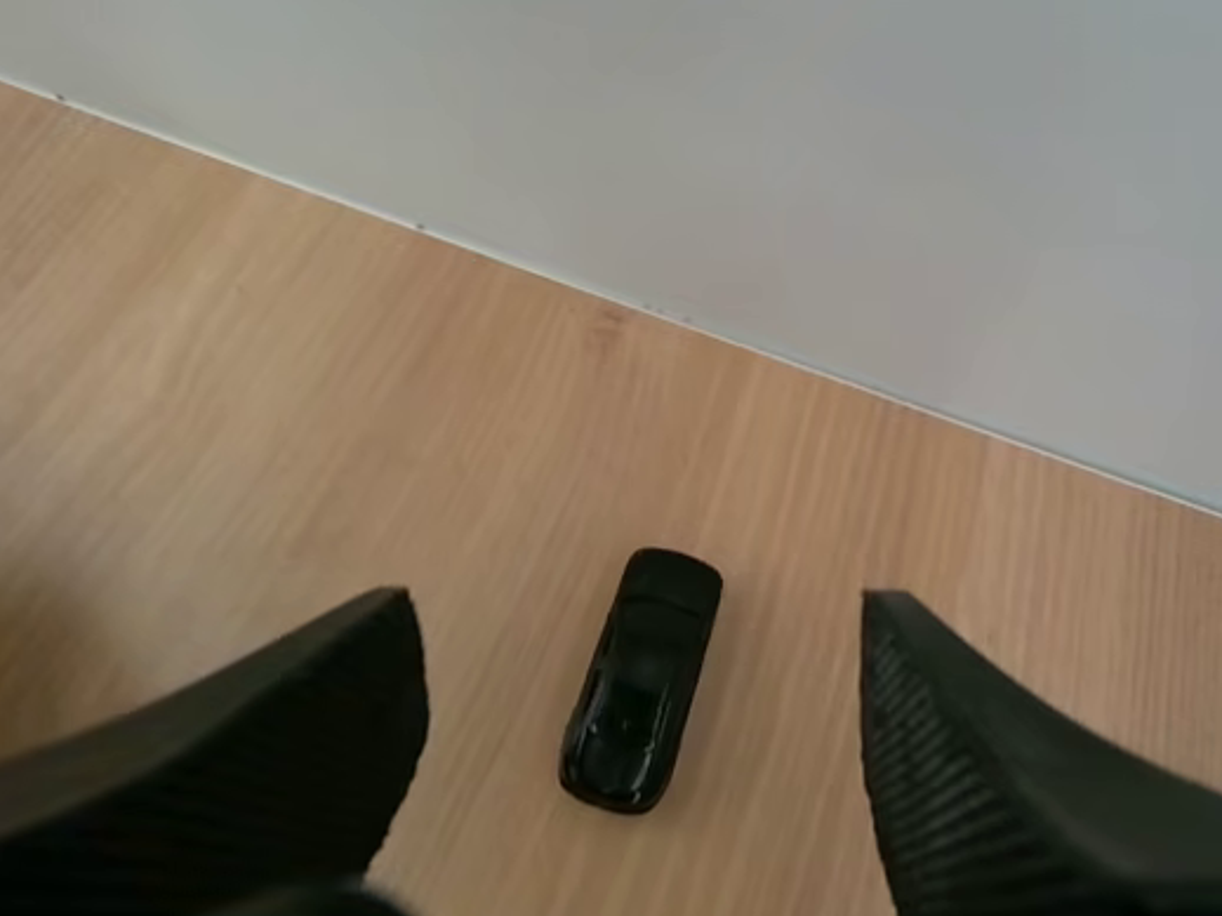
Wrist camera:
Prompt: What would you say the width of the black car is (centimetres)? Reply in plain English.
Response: I'd put it at 2.7 cm.

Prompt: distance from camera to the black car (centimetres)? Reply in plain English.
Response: Maybe 21.9 cm.

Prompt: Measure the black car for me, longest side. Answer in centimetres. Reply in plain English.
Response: It comes to about 6.5 cm.

